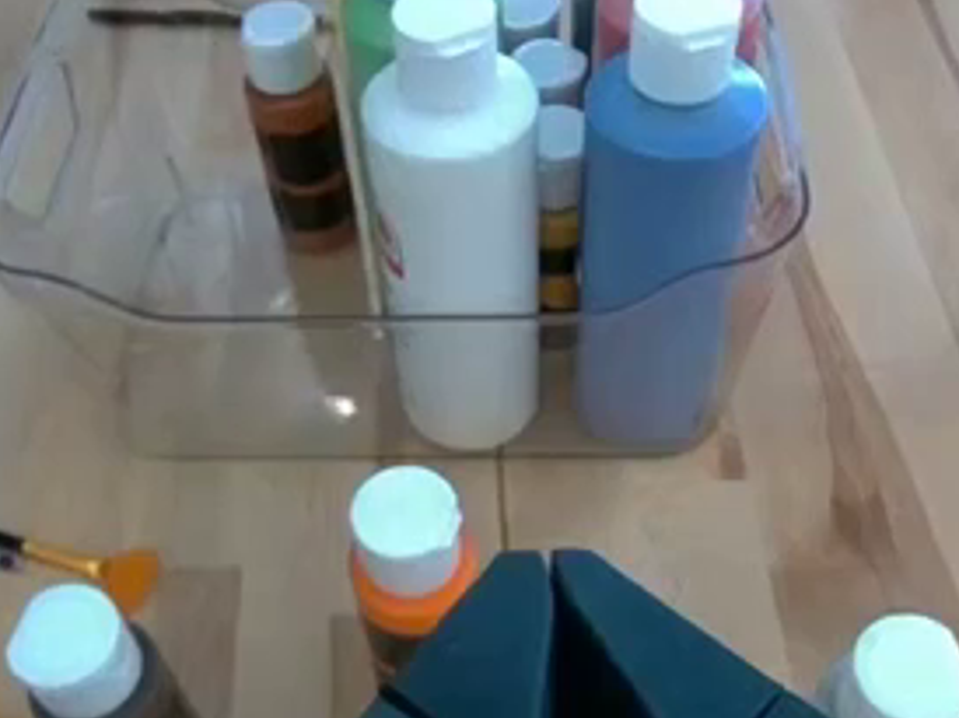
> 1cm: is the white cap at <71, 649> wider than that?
yes
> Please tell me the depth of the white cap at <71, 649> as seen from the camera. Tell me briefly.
It's 26.1cm away.
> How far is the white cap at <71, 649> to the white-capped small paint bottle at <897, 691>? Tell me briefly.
Estimated: 18.6cm.
